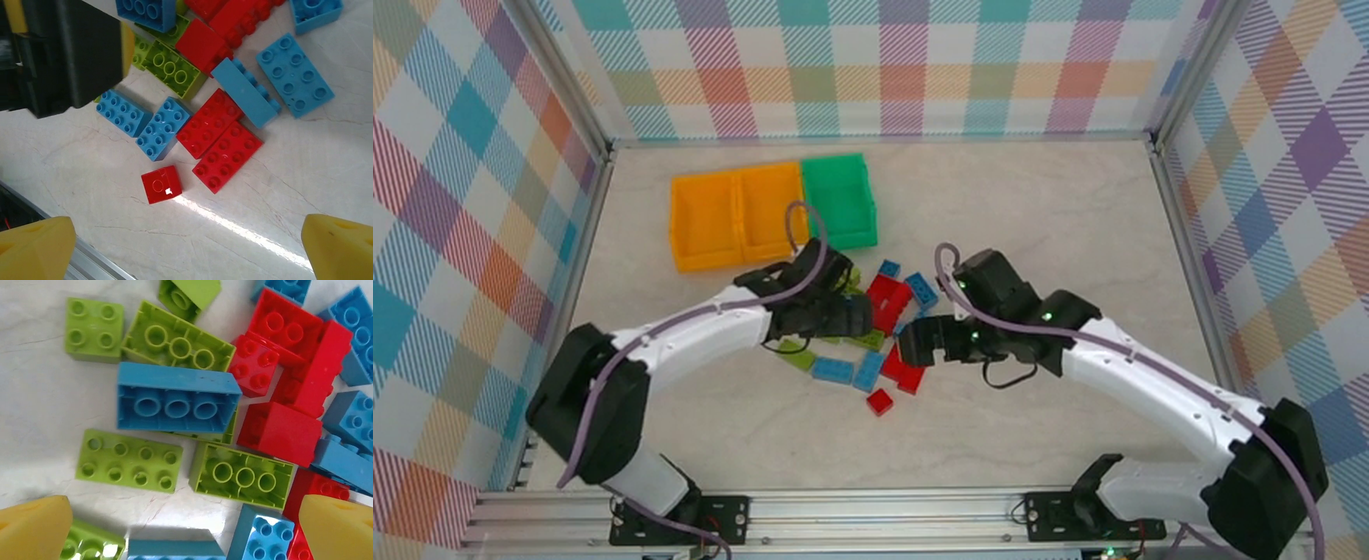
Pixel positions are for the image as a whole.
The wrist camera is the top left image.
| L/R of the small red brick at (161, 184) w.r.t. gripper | left |
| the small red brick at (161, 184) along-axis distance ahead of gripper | 12 centimetres |
